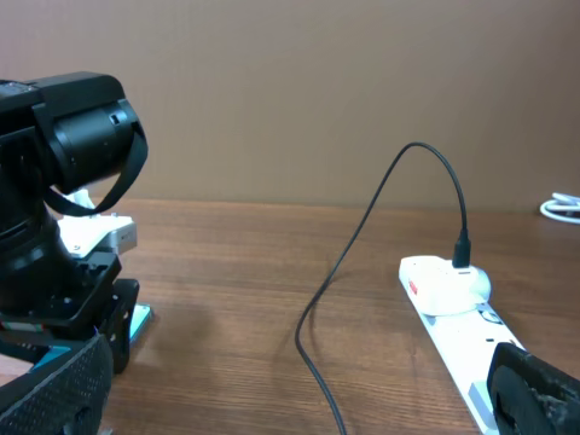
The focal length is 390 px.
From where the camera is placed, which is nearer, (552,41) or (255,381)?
(255,381)

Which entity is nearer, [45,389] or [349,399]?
[45,389]

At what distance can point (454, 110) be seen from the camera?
56.0 centimetres

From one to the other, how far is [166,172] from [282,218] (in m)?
0.215

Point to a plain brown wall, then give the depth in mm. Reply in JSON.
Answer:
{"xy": [341, 73], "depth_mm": 556}

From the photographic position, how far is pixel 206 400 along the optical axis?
306 mm

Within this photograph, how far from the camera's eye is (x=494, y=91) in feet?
1.779

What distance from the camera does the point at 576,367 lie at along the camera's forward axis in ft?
1.069

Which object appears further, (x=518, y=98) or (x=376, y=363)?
(x=518, y=98)

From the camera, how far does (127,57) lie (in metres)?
0.582

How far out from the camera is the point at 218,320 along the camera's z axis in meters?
0.390

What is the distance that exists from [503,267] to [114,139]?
0.444 metres

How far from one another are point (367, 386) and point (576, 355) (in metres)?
0.194

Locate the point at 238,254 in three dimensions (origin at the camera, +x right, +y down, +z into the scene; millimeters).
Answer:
(-65, 47, 506)

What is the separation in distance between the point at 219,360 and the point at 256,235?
23.1 centimetres

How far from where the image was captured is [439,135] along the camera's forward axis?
1.902 feet

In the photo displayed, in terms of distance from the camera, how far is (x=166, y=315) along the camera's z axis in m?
0.399

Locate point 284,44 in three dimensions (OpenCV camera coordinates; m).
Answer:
(-0.007, -0.243, 0.548)
